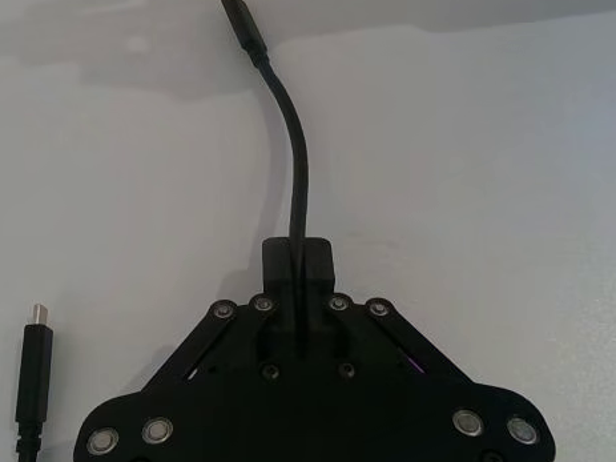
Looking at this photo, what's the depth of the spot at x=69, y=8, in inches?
10.1 inches
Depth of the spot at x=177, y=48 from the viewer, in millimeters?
238 millimeters
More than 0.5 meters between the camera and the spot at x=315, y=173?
no
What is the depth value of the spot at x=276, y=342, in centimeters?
14.6 centimeters
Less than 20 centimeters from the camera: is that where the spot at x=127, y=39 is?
no
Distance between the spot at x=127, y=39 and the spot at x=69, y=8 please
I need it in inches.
1.7 inches
